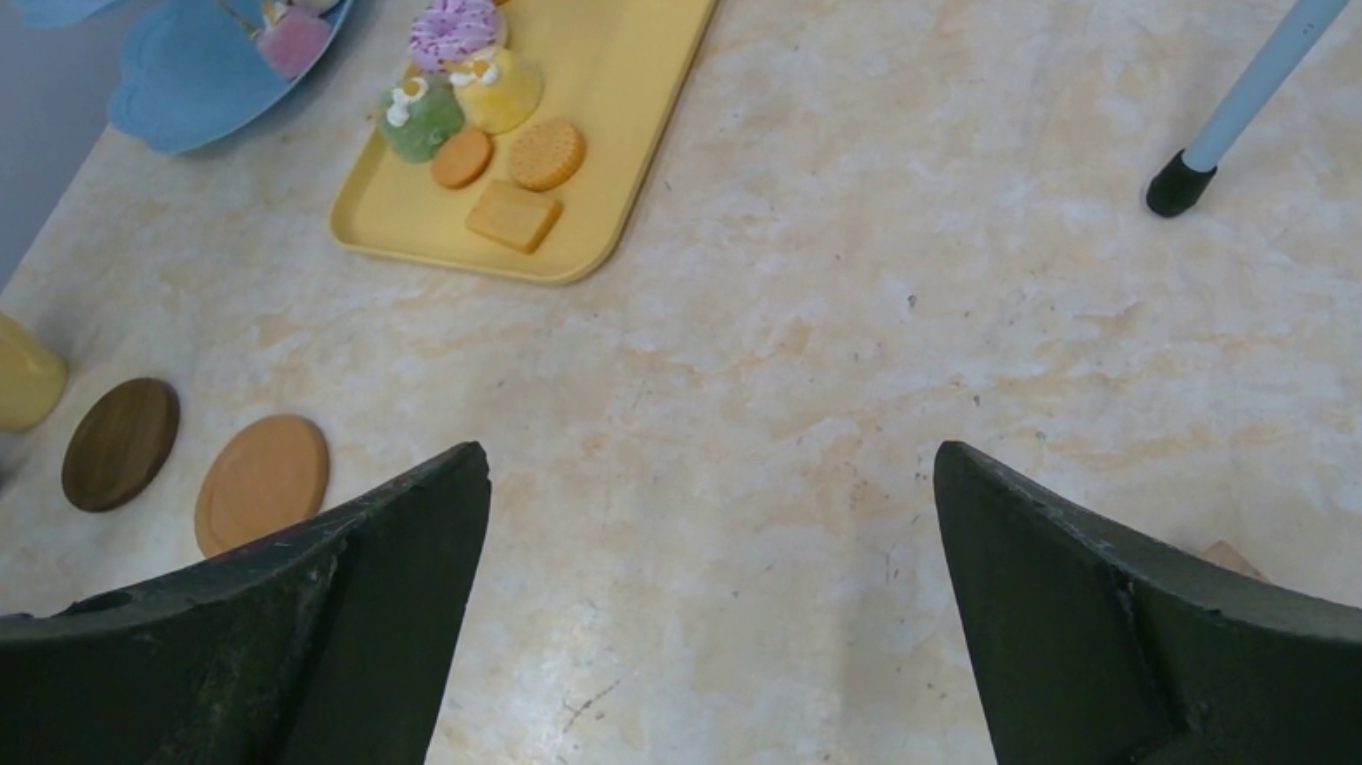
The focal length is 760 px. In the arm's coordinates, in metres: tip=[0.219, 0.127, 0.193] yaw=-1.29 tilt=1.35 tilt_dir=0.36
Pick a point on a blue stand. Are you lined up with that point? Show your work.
Blue stand: at (1178, 186)
Going straight down, the gripper lands at: (865, 597)
Offset right in the image: about 0.148 m
Offset up in the image: about 0.153 m
Image right, in the arm's axes = (cos(yaw), sin(yaw)) = (cos(-1.29), sin(-1.29)) = (0.277, -0.961)
Image up, in the arm's axes = (-sin(yaw), cos(yaw)) = (0.961, 0.277)
Move = offset right * image right + offset up * image up = 0.148 * (0.277, -0.961) + 0.153 * (0.961, 0.277) = (0.188, -0.100) m
New position = tip + move = (0.219, 0.127) + (0.188, -0.100) = (0.407, 0.027) m
Length of the move = sqrt(0.188^2 + (-0.100)^2) = 0.213 m
Lined up (within 0.02 m)? 0.213 >= 0.02, so no
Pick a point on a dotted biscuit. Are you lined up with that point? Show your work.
Dotted biscuit: at (548, 152)
Going straight down, the gripper lands at: (865, 597)
Offset right in the image: about -0.162 m
Offset up in the image: about 0.260 m
Image right, in the arm's axes = (cos(yaw), sin(yaw)) = (cos(-1.29), sin(-1.29)) = (0.277, -0.961)
Image up, in the arm's axes = (-sin(yaw), cos(yaw)) = (0.961, 0.277)
Move = offset right * image right + offset up * image up = -0.162 * (0.277, -0.961) + 0.260 * (0.961, 0.277) = (0.205, 0.228) m
New position = tip + move = (0.219, 0.127) + (0.205, 0.228) = (0.424, 0.355) m
Length of the move = sqrt(0.205^2 + 0.228^2) = 0.307 m
Lined up (within 0.02 m)? 0.307 >= 0.02, so no
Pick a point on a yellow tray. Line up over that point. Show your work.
Yellow tray: at (609, 21)
Going straight down, the gripper lands at: (865, 597)
Offset right in the image: about -0.133 m
Offset up in the image: about 0.367 m
Image right, in the arm's axes = (cos(yaw), sin(yaw)) = (cos(-1.29), sin(-1.29)) = (0.277, -0.961)
Image up, in the arm's axes = (-sin(yaw), cos(yaw)) = (0.961, 0.277)
Move = offset right * image right + offset up * image up = -0.133 * (0.277, -0.961) + 0.367 * (0.961, 0.277) = (0.316, 0.229) m
New position = tip + move = (0.219, 0.127) + (0.316, 0.229) = (0.535, 0.356) m
Length of the move = sqrt(0.316^2 + 0.229^2) = 0.390 m
Already lined up (within 0.02 m)? 0.390 >= 0.02, so no
